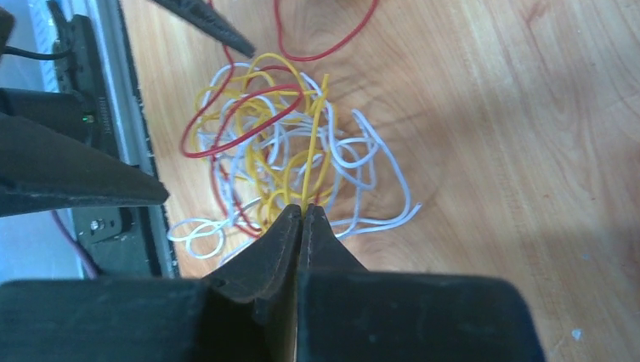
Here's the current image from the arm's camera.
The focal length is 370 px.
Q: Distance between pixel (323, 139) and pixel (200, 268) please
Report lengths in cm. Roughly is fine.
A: 14 centimeters.
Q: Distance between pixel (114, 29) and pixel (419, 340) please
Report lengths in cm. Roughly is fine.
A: 37 centimeters.
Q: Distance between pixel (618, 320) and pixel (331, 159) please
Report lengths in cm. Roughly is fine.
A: 13 centimeters.
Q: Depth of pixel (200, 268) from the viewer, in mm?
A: 258 millimeters.
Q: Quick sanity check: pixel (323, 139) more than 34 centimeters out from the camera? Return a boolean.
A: False
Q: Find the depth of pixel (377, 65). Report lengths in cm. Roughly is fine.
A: 17 centimeters.
